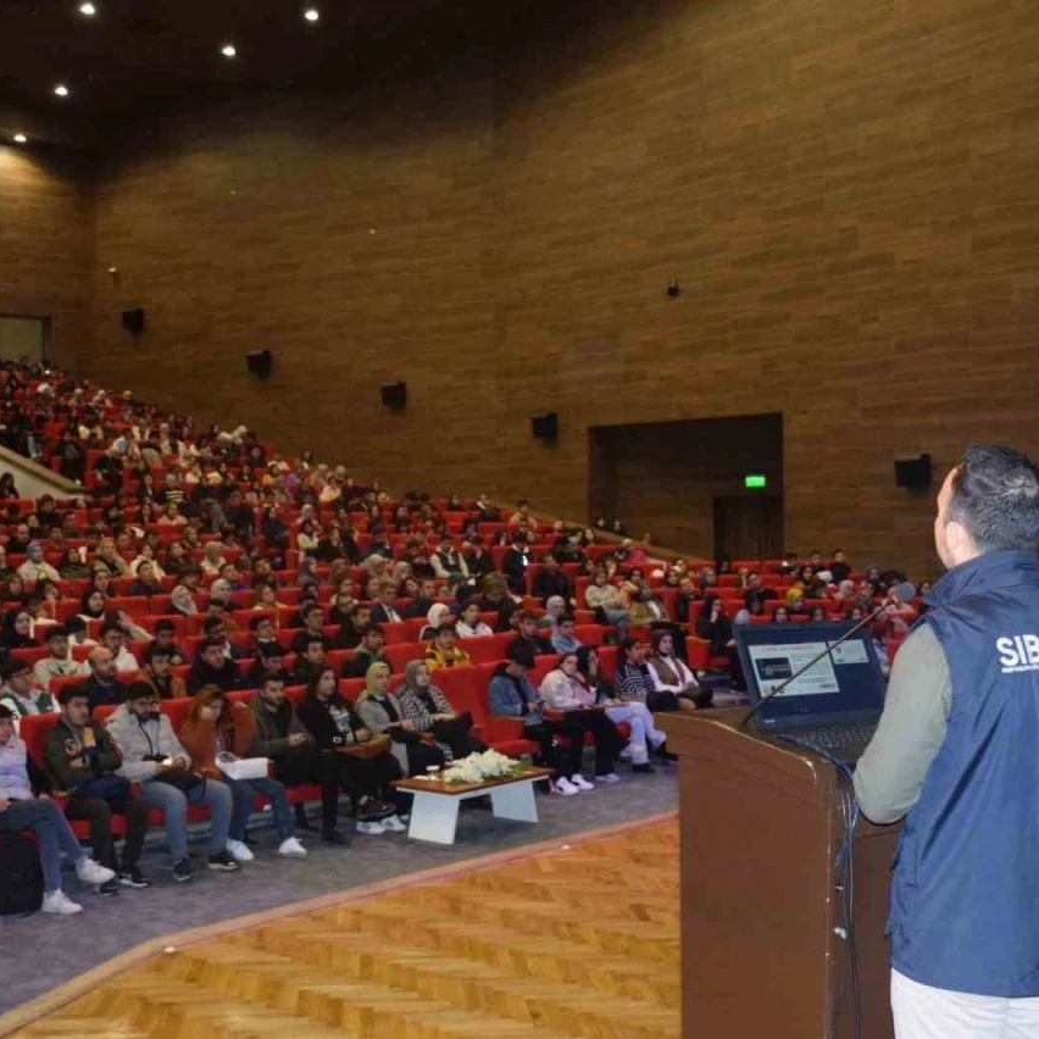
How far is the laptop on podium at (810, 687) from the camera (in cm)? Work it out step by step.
Edge pixels: (740, 665), (886, 665)
True size parallel to the image plane: about 28.2 cm
Size in pixels = 886 - 740 = 146 px
Focal length: about 1290 px
Depth = focal length * true size / size in pixels = 1290 * 28.2 / 146 = 249.2 cm
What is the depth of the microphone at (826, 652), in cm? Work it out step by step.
Edge pixels: (737, 725), (893, 597)
True size parallel to the image plane: about 36.0 cm
Size in pixels = sqrt((893 - 737)^2 + (725 - 597)^2) = 202 px
Depth = focal length * true size / size in pixels = 1290 * 36.0 / 202 = 229.9 cm
